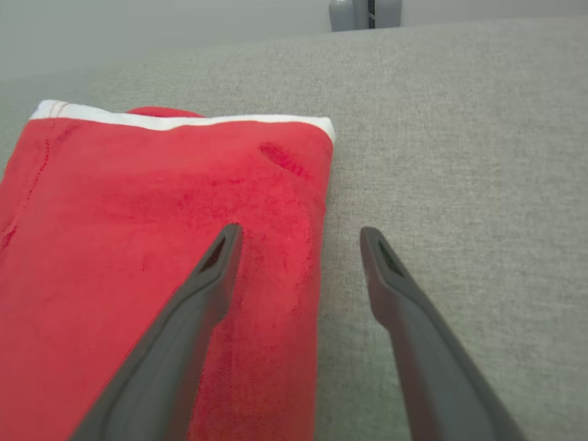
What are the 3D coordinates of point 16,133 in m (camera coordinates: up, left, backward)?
(0.082, 0.260, -0.279)

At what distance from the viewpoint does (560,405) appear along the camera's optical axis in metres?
0.098

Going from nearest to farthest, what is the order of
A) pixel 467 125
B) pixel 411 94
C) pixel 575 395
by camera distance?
pixel 575 395, pixel 467 125, pixel 411 94

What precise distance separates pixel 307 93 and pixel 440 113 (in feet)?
0.279

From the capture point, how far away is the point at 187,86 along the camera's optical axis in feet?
0.793

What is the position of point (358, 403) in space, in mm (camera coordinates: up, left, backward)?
(-70, -24, -113)

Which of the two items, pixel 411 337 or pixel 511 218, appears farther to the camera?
pixel 511 218

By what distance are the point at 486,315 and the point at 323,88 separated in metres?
0.161

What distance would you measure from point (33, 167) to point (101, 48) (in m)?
0.653

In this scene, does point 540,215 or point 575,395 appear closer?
point 575,395

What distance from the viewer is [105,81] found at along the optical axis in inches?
11.24

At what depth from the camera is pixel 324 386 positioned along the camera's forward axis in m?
0.118

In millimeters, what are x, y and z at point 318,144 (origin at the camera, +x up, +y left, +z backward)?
(32, -10, -126)

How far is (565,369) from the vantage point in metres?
0.102

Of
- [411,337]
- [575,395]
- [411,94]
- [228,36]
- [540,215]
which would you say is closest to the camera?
[411,337]

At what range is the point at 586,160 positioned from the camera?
0.133m

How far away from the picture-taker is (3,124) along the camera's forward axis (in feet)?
0.978

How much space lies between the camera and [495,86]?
6.58 inches

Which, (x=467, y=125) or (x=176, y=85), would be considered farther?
(x=176, y=85)

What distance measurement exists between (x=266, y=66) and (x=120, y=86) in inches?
5.57

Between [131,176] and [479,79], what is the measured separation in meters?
0.196

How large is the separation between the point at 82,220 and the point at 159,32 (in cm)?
59.4

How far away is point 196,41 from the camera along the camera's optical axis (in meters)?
0.560
